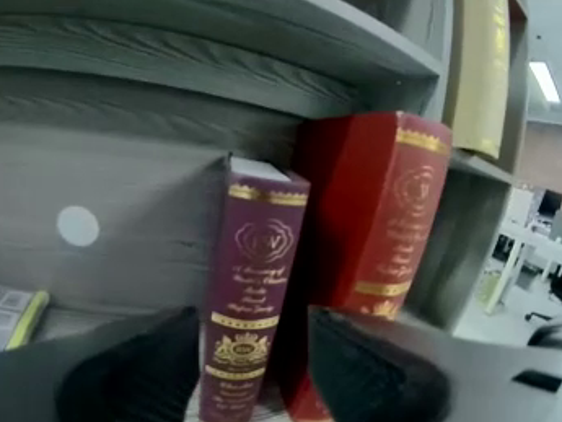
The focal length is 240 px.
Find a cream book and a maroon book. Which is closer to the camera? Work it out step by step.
Cream book: pixel (476, 103), depth ≈ 17.8 cm
Maroon book: pixel (266, 202), depth ≈ 12.1 cm
Depths: 12.1 < 17.8
Closer to the camera: maroon book
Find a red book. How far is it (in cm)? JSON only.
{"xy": [378, 170], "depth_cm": 14.0}
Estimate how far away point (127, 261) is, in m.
0.266
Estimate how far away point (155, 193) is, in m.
0.258
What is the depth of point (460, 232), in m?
0.350
